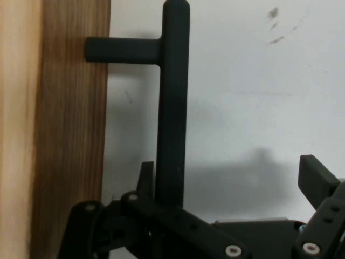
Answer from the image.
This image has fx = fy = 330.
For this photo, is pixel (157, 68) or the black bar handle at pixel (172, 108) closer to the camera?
the black bar handle at pixel (172, 108)
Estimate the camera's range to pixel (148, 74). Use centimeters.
about 23.4 centimeters
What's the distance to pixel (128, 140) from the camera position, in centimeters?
about 23.2 centimeters
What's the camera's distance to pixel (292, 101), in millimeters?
about 228 millimeters
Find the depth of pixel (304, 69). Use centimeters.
about 22.9 centimeters
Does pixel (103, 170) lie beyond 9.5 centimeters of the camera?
yes
